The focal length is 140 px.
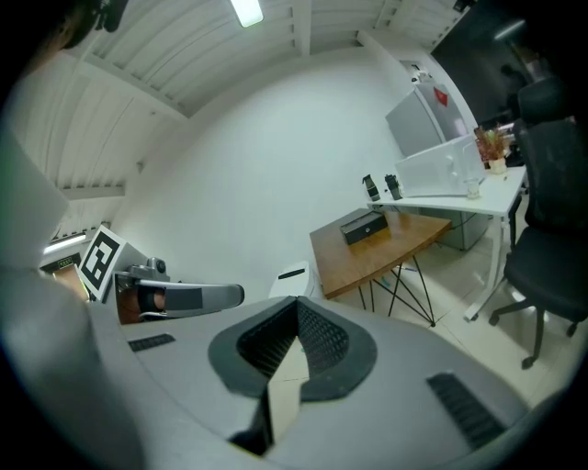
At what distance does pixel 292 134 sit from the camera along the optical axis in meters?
1.210

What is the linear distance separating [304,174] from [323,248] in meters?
0.794

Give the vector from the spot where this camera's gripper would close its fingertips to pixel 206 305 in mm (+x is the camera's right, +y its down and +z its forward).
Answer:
(-80, 19, 5)

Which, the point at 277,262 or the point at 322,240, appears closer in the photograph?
the point at 322,240

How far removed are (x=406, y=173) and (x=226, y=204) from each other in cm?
158.3

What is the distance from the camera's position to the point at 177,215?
1.427 metres

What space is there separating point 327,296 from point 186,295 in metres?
0.431

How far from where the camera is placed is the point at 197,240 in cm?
147.7

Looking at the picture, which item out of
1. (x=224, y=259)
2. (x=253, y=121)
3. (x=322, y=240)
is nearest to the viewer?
(x=322, y=240)

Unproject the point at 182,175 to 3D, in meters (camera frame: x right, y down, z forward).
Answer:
(-1.366, -0.670, 1.330)

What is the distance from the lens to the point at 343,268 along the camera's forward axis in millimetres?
537

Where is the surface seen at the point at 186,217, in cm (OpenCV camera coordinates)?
(-132.0, -17.4, 142.7)

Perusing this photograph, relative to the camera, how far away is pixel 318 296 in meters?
1.122

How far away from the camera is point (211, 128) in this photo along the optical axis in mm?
1216

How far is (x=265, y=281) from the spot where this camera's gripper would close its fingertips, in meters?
1.556

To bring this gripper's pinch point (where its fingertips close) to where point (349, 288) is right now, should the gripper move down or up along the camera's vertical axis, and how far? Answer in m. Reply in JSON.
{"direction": "down", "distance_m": 0.142}

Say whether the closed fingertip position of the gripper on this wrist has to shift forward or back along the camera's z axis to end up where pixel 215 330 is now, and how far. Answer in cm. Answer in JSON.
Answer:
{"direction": "back", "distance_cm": 5.8}

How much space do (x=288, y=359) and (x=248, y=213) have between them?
1.398 m

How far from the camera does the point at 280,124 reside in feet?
3.915

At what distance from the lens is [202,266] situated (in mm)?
1551

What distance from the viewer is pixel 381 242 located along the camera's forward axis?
556 mm

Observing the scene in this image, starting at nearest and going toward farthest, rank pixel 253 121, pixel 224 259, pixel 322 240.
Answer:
pixel 322 240, pixel 253 121, pixel 224 259

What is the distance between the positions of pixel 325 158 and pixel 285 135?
18.28 inches

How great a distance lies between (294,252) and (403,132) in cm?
162.0

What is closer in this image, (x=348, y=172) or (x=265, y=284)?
(x=348, y=172)

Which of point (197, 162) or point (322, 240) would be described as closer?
point (322, 240)

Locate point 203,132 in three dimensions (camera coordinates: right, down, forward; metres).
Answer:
(-1.067, -1.142, 1.225)
